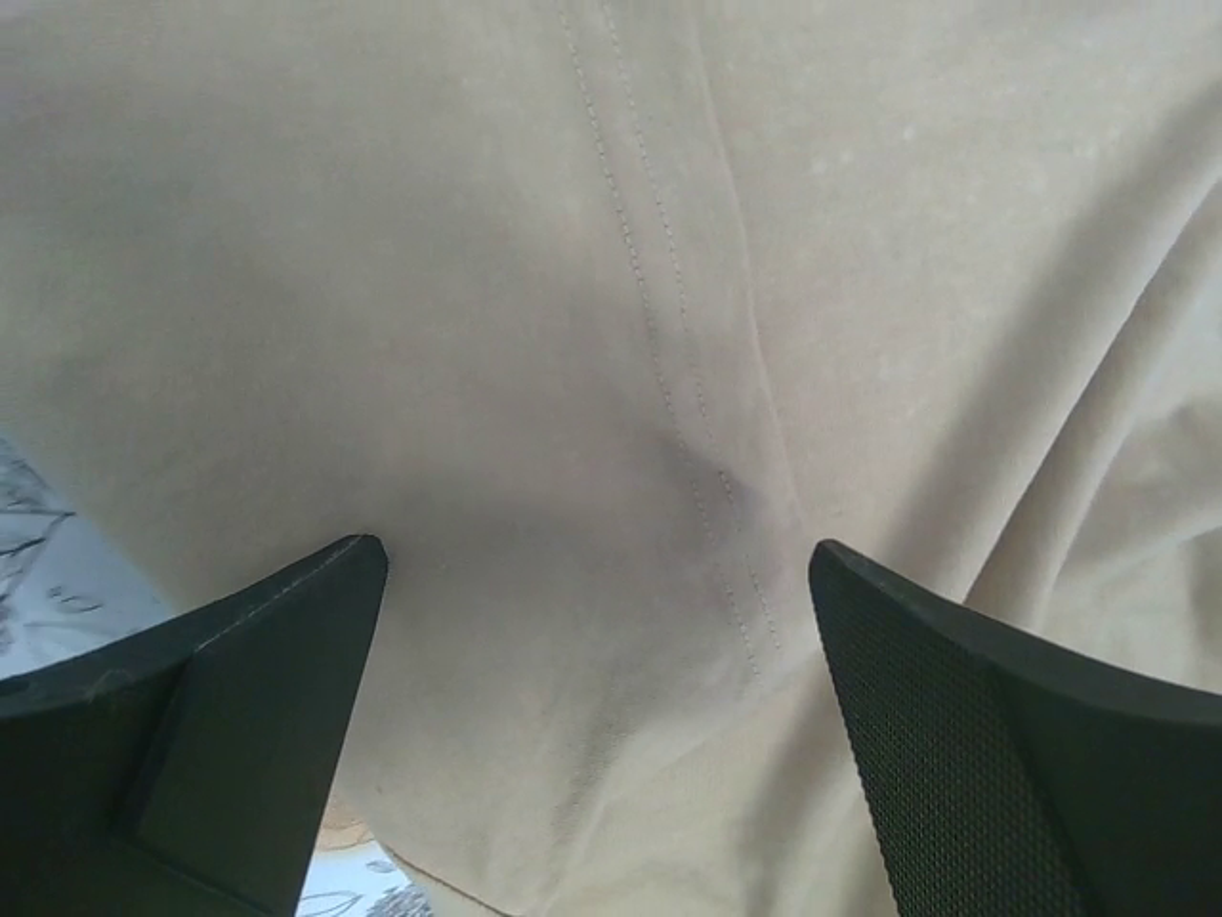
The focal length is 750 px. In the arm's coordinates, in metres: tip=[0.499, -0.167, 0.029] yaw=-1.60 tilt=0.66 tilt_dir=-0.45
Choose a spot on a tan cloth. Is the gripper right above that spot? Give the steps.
Tan cloth: at (608, 304)
Spot straight below the gripper: (571, 533)
Error right in the image ≈ 0.008 m
Error up in the image ≈ 0.048 m
Image right, in the arm's axes = (cos(yaw), sin(yaw)) = (cos(-1.60), sin(-1.60)) = (-0.029, -1.000)
Image up, in the arm's axes = (-sin(yaw), cos(yaw)) = (1.000, -0.029)
Move = error right × image right + error up × image up = 0.008 × (-0.029, -1.000) + 0.048 × (1.000, -0.029) = (0.048, -0.009) m
New position = tip + move = (0.499, -0.167) + (0.048, -0.009) = (0.547, -0.176) m
Length of the move = √(0.048² + (-0.009)²) = 0.049 m
Lined up (within 0.02 m)? 0.049 ≥ 0.02, so no
